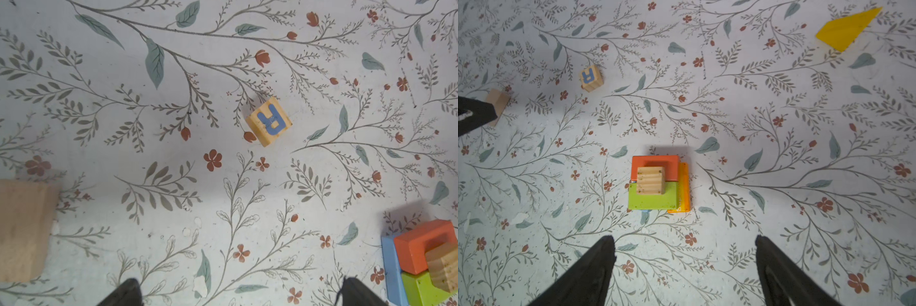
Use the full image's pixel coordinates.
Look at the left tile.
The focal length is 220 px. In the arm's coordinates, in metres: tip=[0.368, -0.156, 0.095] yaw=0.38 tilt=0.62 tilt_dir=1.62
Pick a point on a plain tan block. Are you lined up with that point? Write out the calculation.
Plain tan block: at (16, 230)
Spot straight below the gripper: (216, 244)
Gap right in the image ~ -0.133 m
Gap up in the image ~ 0.019 m
Image right, in the arm's axes = (cos(yaw), sin(yaw)) = (cos(0.38), sin(0.38)) = (0.929, 0.371)
Image up, in the arm's axes = (-sin(yaw), cos(yaw)) = (-0.371, 0.929)
Move = gap right * image right + gap up * image up = -0.133 * (0.929, 0.371) + 0.019 * (-0.371, 0.929) = (-0.131, -0.032) m
Target = tip + move = (0.368, -0.156) + (-0.131, -0.032) = (0.237, -0.188) m
Length of the move = sqrt((-0.131)**2 + (-0.032)**2) = 0.135 m
Lined up (within 0.02 m)? 0.135 >= 0.02, so no
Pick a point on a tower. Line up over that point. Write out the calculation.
Tower: at (428, 263)
Spot straight below the gripper: (216, 244)
Gap right in the image ~ 0.191 m
Gap up in the image ~ -0.019 m
Image right, in the arm's axes = (cos(yaw), sin(yaw)) = (cos(0.38), sin(0.38)) = (0.929, 0.371)
Image up, in the arm's axes = (-sin(yaw), cos(yaw)) = (-0.371, 0.929)
Move = gap right * image right + gap up * image up = 0.191 * (0.929, 0.371) + (-0.019) * (-0.371, 0.929) = (0.184, 0.053) m
Target = tip + move = (0.368, -0.156) + (0.184, 0.053) = (0.552, -0.103) m
Length of the move = sqrt(0.184**2 + 0.053**2) = 0.191 m
Lined up before moving (within 0.02 m)? 0.191 >= 0.02, so no
